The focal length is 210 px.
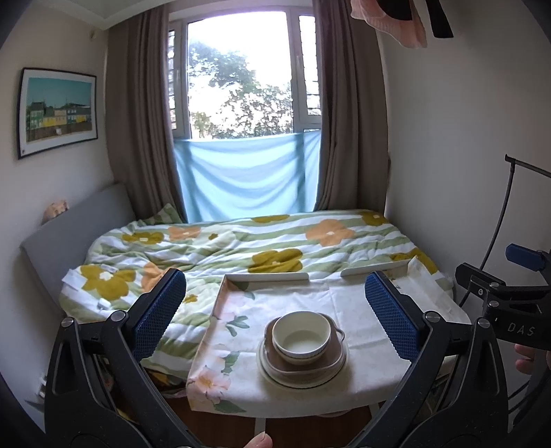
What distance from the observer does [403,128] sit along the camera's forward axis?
1.20 m

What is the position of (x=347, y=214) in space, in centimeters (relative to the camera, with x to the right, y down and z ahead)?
(53.6, -6.6, 153.3)

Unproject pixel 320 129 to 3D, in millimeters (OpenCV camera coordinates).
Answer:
(368, -768, 1604)

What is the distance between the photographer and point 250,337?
19.39 inches

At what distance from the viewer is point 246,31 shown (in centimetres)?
126.2

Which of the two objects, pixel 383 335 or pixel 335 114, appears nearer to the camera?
pixel 383 335

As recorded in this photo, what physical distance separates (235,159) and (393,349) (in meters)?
1.63

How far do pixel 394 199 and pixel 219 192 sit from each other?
4.702 feet

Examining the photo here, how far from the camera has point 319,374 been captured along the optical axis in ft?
1.07

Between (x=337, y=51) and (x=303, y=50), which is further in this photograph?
(x=303, y=50)

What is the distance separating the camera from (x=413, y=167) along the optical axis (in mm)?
1173

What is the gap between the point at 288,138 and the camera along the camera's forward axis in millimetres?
1632

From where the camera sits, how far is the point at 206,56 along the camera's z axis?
52.20 inches

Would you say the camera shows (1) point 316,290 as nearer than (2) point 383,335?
No

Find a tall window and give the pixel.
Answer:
[242,84]

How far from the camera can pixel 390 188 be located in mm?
1530

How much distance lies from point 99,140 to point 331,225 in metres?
1.84

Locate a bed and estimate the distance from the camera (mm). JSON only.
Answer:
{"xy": [242, 248], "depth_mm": 1246}

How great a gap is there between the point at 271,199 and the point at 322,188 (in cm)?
43.9

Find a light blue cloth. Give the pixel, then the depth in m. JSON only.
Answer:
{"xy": [245, 178], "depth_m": 1.726}
